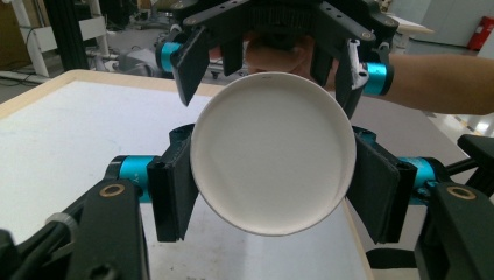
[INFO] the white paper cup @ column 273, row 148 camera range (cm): 8.9
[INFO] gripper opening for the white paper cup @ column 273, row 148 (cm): 5.5
